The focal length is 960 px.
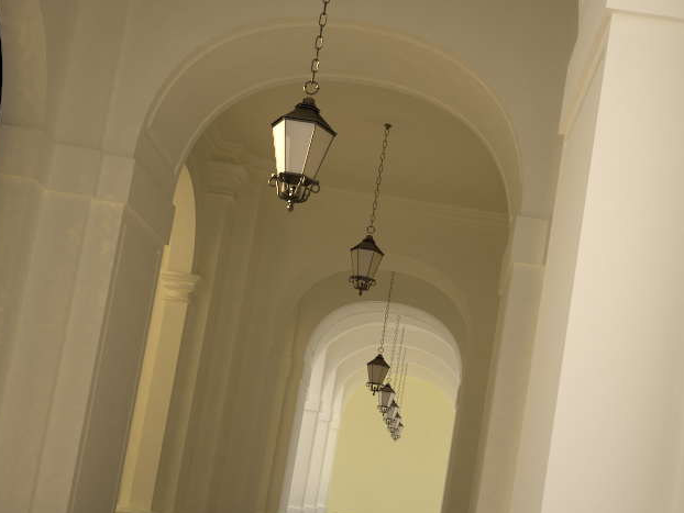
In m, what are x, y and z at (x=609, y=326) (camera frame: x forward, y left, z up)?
(4.05, -1.14, -0.30)

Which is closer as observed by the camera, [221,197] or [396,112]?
[396,112]

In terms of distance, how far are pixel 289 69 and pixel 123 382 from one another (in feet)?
12.1

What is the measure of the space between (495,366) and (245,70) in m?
4.00

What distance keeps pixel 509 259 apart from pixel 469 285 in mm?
8569

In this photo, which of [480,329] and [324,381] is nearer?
[480,329]

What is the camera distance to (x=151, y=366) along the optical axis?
15.7m

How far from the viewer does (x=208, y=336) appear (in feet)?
52.5

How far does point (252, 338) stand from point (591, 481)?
13769mm

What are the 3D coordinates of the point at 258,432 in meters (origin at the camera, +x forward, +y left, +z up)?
(17.41, 1.52, -3.19)

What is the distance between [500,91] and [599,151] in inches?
198

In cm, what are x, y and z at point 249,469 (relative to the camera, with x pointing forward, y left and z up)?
(1691, 166, -378)

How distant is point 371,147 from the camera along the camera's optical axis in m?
15.4

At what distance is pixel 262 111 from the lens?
48.6 ft

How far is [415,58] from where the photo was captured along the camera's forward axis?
32.2 feet

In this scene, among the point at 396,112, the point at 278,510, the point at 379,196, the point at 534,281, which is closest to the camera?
the point at 534,281

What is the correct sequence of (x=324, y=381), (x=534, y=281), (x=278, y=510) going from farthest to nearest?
(x=324, y=381), (x=278, y=510), (x=534, y=281)

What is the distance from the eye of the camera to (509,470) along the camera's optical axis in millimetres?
8270

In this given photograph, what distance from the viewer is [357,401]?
43560mm

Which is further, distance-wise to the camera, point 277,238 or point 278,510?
point 278,510

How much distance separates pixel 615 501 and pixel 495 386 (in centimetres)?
462

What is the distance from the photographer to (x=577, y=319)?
4068 mm

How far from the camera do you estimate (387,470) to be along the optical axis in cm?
4266
